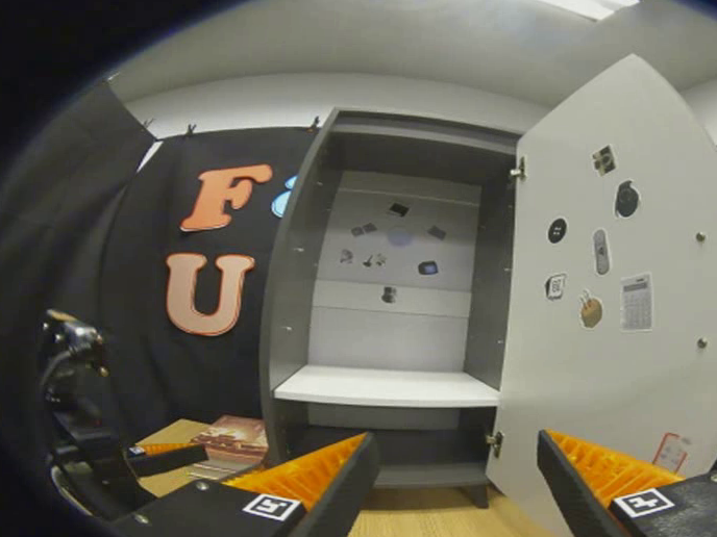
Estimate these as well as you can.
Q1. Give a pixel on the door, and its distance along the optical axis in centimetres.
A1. (629,313), 21.1 cm

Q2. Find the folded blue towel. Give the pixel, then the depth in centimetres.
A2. can't see any folded blue towel

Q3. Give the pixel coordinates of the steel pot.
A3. no steel pot visible

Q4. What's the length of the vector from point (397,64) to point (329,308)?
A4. about 163.9 cm

